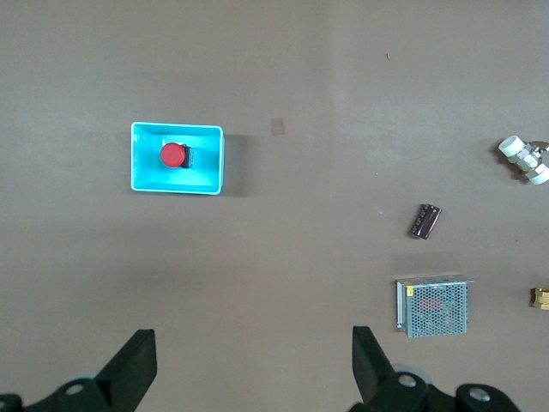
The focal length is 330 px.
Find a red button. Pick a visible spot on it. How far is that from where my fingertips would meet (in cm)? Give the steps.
Where the fingertips would meet: pixel (256, 335), depth ~ 16.4 cm
Red button: pixel (172, 154), depth ~ 51.5 cm
Forward = object depth - fingertip depth = 51.5 - 16.4 = 35.1 cm
Right of the fingertips ~ -15.1 cm
Down from the fingertips ~ -14.9 cm
Distance = sqrt(forward**2 + right**2 + down**2) = sqrt(35.1**2 + (-15.1)**2 + (-14.9)**2) = 41.0 cm
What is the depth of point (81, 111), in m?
0.58
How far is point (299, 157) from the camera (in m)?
0.60
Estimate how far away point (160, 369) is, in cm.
63.8
